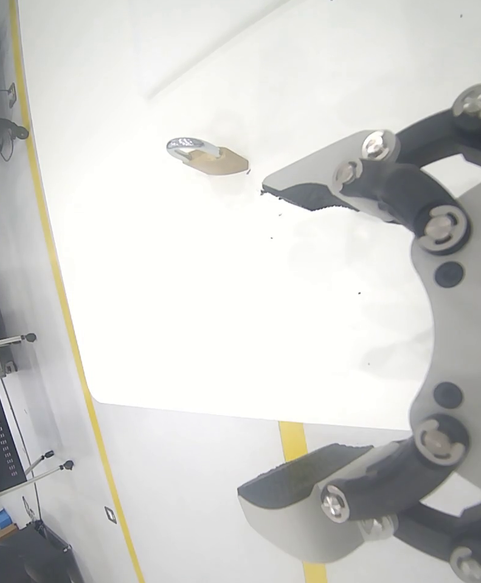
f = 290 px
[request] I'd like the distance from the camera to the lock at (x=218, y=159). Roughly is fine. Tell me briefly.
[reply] About 250 mm.
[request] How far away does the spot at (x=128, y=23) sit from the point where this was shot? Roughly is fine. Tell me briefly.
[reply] Approximately 325 mm.
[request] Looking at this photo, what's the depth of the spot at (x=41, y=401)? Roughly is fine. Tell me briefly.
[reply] Somewhere near 2326 mm.
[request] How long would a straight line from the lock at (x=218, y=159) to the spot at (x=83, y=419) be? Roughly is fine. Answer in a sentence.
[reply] My estimate is 2230 mm.
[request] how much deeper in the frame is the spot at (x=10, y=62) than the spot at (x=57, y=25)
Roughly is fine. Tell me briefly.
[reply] Around 1526 mm, I think.
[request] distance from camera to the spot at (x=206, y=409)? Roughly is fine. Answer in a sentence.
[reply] It's 320 mm away.
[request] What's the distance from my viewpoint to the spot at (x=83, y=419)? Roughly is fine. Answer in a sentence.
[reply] The spot at (x=83, y=419) sits about 1929 mm away.
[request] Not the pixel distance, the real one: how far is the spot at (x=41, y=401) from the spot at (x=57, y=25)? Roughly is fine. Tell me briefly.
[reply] roughly 2710 mm
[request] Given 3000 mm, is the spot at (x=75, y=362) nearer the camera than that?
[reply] yes
